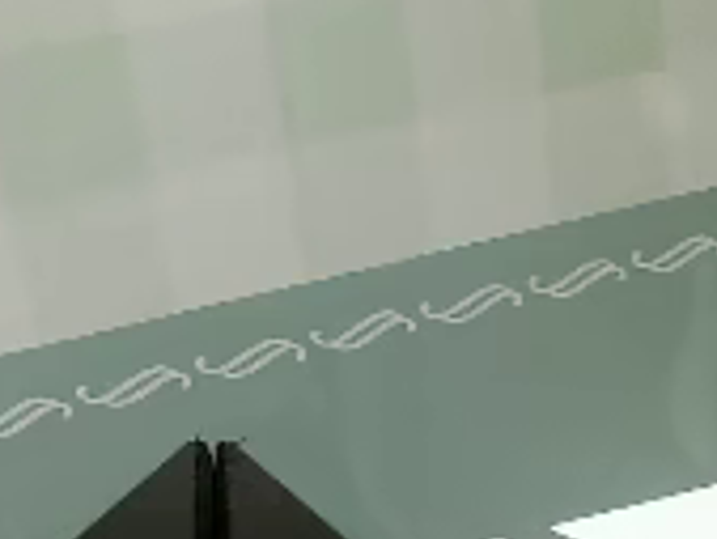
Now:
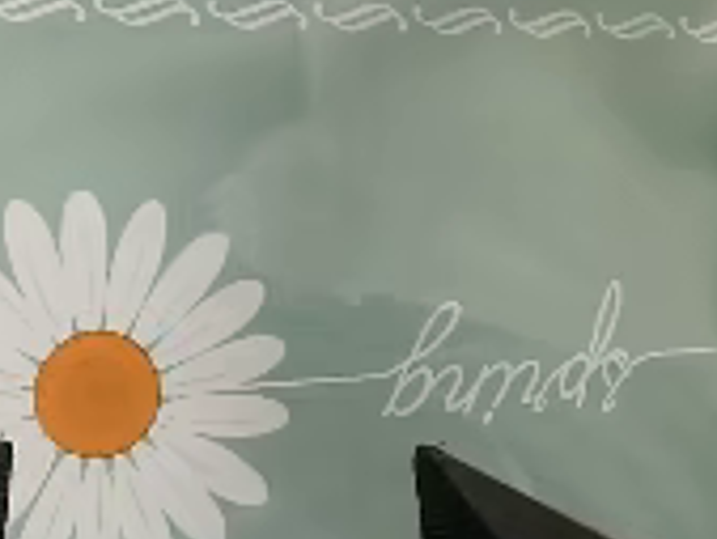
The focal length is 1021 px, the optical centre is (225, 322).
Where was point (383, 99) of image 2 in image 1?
[398, 406]
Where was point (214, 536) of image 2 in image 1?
out of view
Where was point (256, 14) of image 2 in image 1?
[253, 361]
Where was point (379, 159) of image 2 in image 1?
[399, 463]
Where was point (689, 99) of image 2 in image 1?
out of view
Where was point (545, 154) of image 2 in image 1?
[578, 413]
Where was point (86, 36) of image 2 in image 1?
[82, 429]
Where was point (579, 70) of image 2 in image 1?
[612, 319]
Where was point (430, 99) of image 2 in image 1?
[448, 393]
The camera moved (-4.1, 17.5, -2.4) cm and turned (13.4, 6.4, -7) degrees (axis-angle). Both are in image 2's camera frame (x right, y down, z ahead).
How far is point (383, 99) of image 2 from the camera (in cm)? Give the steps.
In image 1: (398, 406)
Lens distortion: small
Without the rotation = (398, 406) rotated by (-13.4, -6.4, 7) degrees = (261, 667)
Shift in y = 667 - 99 = 568 px
Pixels from centre = 667 - 322 = 345 px
Depth = (focal length * move down - pixels from centre * move ahead) / shift = (1021 * 17.5 - 345 * (-2.4)) / 568 = (17867.5 - (-828)) / 568 = 18695.5 / 568 = 32.9 cm
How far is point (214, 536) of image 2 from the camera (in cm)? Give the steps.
In image 1: out of view, so can't triangulate
Estimated depth ~ 31.5 cm
